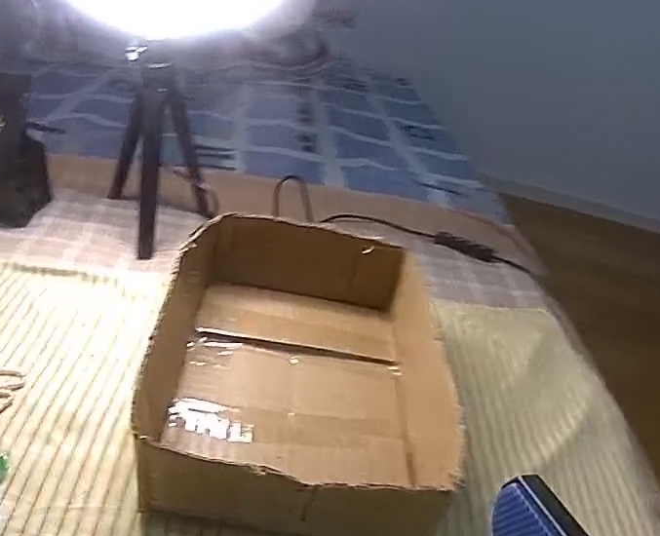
**What's the range from the camera to the spot at (159, 382) (cm)? Just the number.**
33.6

**What's the range from the camera to the spot at (20, 378) (cm)? Just the number.**
35.8

**What's the range from the camera to the spot at (34, 66) (cm)? Just the number.**
113.9

